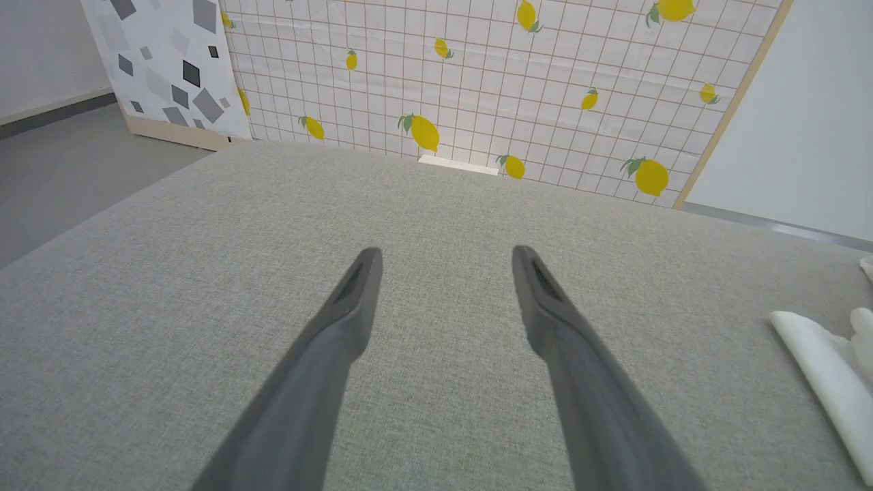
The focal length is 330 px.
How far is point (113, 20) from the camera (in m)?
0.920
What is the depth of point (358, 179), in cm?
36.2
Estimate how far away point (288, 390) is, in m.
0.064
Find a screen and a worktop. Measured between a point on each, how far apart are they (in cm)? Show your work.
Screen: pixel (478, 67), depth ≈ 78.4 cm
Worktop: pixel (442, 198), depth ≈ 33.9 cm
Gap across the image ≈ 37.0 cm
Depth gap = 78.4 - 33.9 = 44.5 cm
Distance = √(gap across the image² + depth gap²) = √(37.0² + 44.5²) = 57.9 cm
